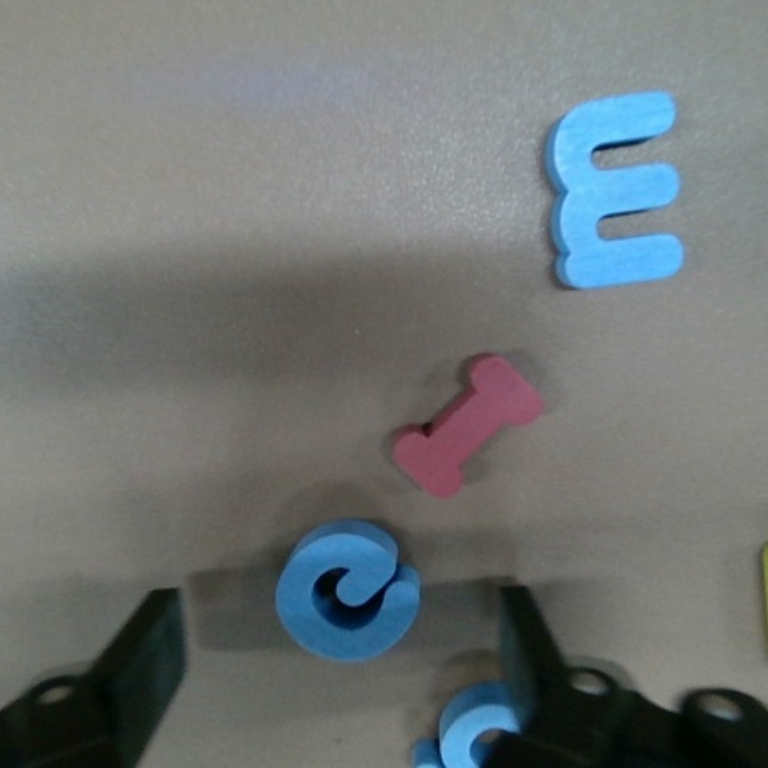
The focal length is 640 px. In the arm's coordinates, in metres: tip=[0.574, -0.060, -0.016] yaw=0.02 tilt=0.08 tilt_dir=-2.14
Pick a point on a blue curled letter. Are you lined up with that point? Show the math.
Blue curled letter: at (349, 601)
Going straight down, the gripper lands at: (341, 606)
Gap right in the picture ≈ 0.004 m
Gap up in the picture ≈ 0.012 m
Picture right, in the arm's axes = (cos(yaw), sin(yaw)) = (cos(0.02), sin(0.02)) = (1.000, 0.020)
Picture up, in the arm's axes = (-sin(yaw), cos(yaw)) = (-0.020, 1.000)
Move = gap right * picture right + gap up * picture up = 0.004 * (1.000, 0.020) + 0.012 * (-0.020, 1.000) = (0.004, 0.012) m
New position = tip + move = (0.574, -0.060) + (0.004, 0.012) = (0.578, -0.048) m
Distance to move = sqrt(0.004^2 + 0.012^2) = 0.013 m
Lined up (within 0.02 m)? 0.013 < 0.02, so yes
